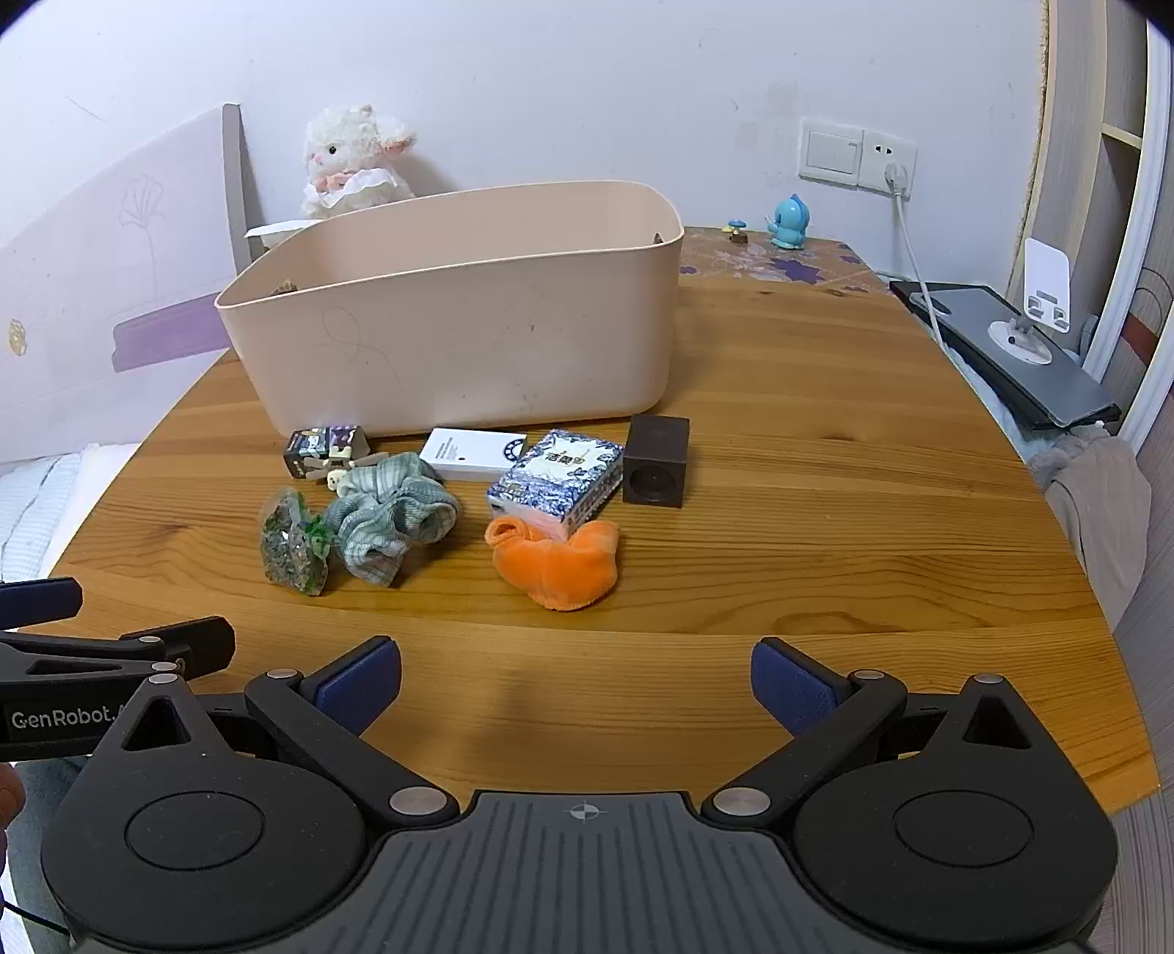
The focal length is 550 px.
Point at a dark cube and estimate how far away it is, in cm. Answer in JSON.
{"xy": [655, 461], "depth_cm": 26.4}
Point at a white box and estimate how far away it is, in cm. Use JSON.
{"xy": [470, 452], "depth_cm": 30.2}
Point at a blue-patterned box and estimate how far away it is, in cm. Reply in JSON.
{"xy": [555, 478], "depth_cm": 26.7}
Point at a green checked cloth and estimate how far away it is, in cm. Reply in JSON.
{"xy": [389, 522], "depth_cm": 22.7}
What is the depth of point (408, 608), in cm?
24.5
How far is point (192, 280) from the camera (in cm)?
61.2
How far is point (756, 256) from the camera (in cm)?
55.8
